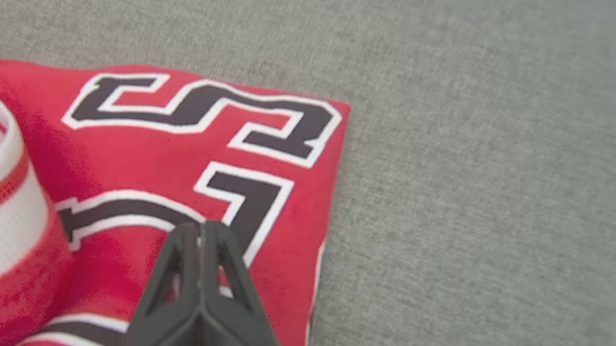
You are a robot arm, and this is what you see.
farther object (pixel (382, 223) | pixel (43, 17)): Pixel (43, 17)
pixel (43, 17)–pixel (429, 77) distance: 13 centimetres
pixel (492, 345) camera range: 13 centimetres
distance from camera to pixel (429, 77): 16 centimetres
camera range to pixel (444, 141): 15 centimetres
